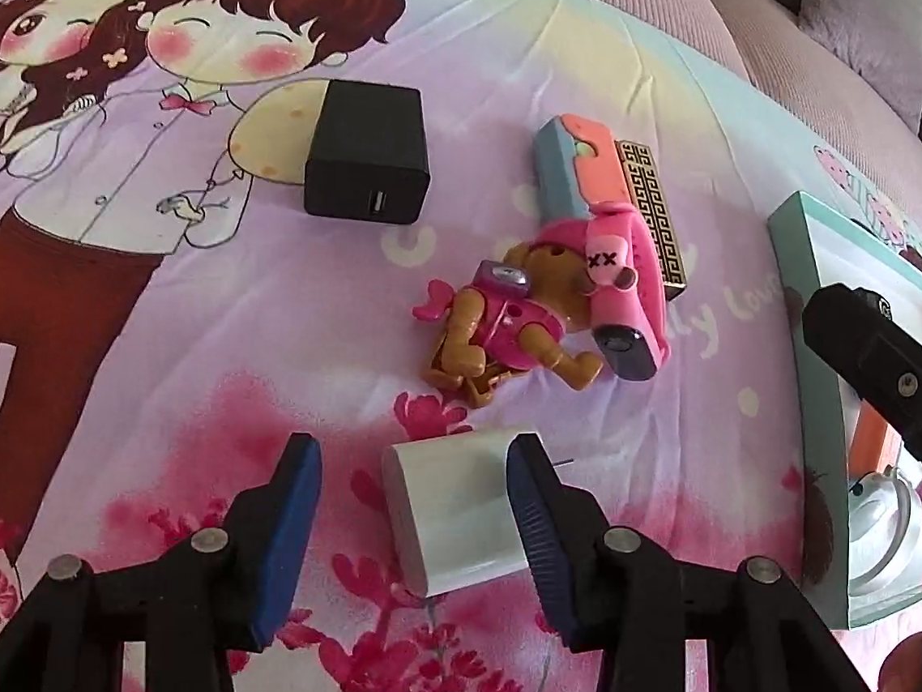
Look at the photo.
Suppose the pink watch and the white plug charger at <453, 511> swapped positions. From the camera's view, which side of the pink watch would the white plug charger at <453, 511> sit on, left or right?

right

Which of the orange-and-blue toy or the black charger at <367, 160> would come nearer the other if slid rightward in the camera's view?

the black charger

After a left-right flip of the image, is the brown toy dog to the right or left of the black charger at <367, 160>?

left

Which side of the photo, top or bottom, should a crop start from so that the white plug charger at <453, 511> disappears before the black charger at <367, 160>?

bottom

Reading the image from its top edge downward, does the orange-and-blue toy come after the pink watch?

no

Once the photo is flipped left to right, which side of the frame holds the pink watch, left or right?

left

